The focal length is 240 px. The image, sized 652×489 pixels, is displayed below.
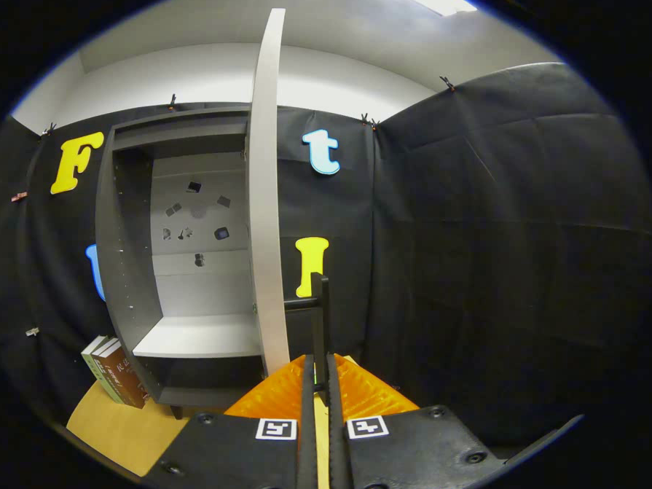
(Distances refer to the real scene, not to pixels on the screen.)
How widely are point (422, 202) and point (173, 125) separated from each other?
3.273 feet

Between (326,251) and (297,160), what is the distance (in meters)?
0.549

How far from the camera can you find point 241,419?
0.055m

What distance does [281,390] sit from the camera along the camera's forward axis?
0.088 meters

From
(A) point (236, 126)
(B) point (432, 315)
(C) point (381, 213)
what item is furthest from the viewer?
(C) point (381, 213)

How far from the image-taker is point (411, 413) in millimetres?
59

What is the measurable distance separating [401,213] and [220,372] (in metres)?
1.125

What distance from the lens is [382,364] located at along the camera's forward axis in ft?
4.105

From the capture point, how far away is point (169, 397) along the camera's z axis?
421mm

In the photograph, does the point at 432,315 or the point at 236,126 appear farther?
the point at 432,315

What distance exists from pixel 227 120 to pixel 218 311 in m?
0.662

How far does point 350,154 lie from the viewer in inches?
50.61

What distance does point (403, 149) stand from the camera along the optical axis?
43.47 inches

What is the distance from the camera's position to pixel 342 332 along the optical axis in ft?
4.199

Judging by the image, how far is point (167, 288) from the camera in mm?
651

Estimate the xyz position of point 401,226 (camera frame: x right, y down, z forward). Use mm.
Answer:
(388, -109, 1181)

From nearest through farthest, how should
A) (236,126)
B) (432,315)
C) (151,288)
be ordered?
(236,126) → (151,288) → (432,315)

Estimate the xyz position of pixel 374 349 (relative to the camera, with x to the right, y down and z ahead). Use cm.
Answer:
(30.8, 73.8, 132.5)

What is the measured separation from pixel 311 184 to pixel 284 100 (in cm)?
63.4

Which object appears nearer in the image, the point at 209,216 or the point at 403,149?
the point at 209,216

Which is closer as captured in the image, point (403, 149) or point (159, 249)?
point (159, 249)

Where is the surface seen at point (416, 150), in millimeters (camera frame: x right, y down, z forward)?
(436, -522, 1016)

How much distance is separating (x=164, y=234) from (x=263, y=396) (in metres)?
0.752
